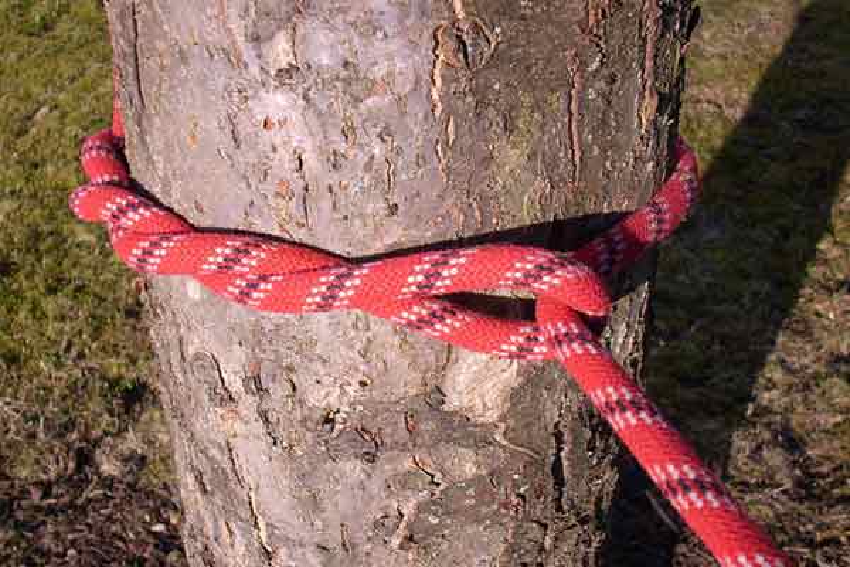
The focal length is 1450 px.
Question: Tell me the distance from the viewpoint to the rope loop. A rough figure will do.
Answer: 570 mm

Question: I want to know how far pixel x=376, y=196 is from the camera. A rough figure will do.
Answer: 560 mm

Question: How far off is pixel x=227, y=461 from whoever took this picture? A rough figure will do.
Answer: 666 mm

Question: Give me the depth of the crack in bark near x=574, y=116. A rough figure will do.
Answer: 565 mm

